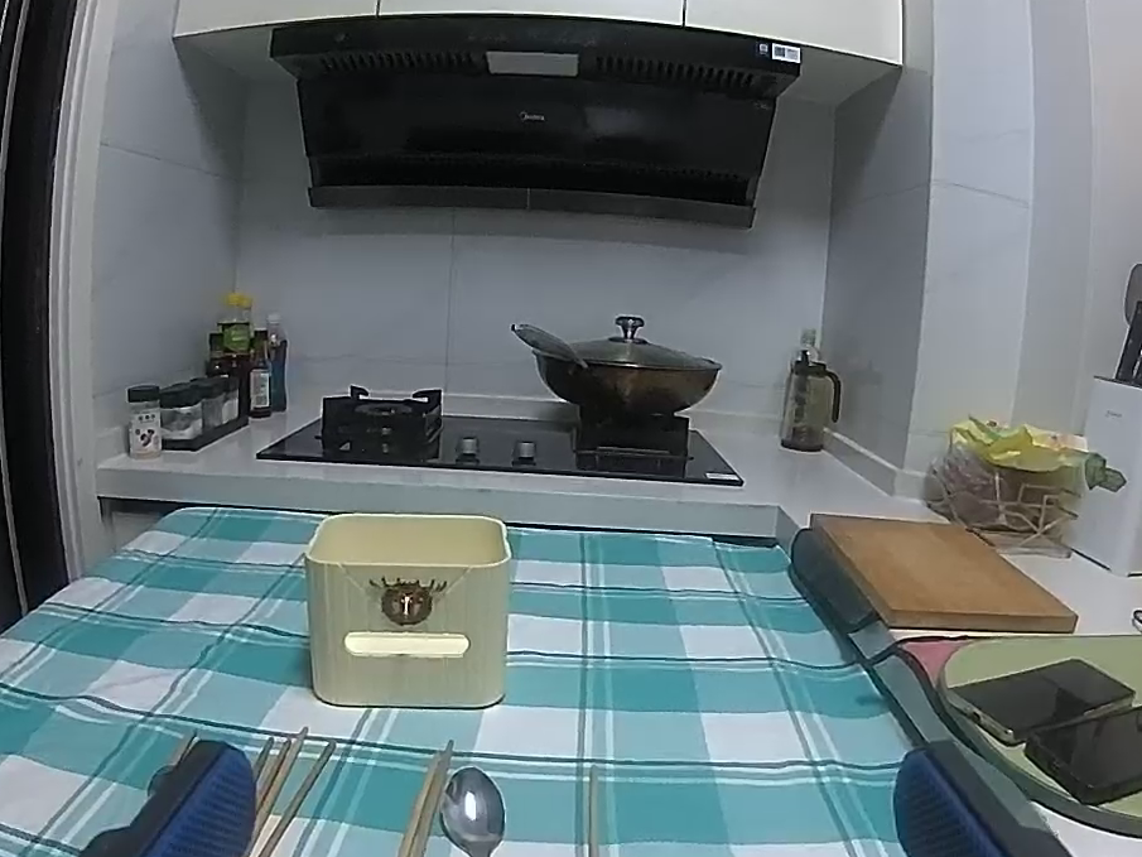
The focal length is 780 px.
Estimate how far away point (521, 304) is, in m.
1.566
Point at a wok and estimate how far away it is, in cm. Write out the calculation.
Position in the image: (622, 374)
Edge pixels: (539, 369), (718, 365)
Apparent size = sqrt((718 - 539)^2 + (369 - 365)^2) = 179 px
Actual size ≈ 29.8 cm
Depth = focal length * actual size / apparent size = 780 * 29.8 / 179 = 129.9 cm
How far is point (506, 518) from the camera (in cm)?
107.1
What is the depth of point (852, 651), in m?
0.751
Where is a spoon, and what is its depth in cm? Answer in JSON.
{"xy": [475, 818], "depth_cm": 46.0}
